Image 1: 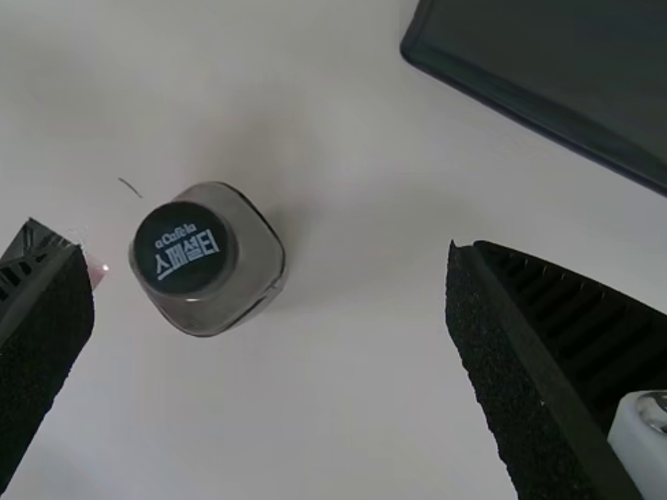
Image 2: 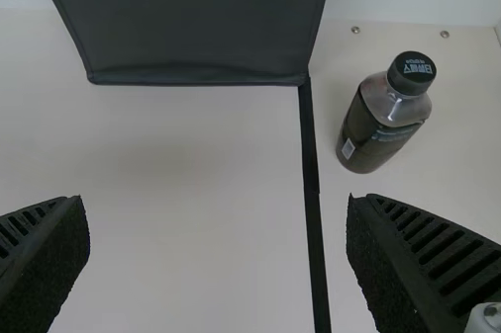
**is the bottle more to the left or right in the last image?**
Right.

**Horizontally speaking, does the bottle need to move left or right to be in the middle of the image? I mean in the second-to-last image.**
Right.

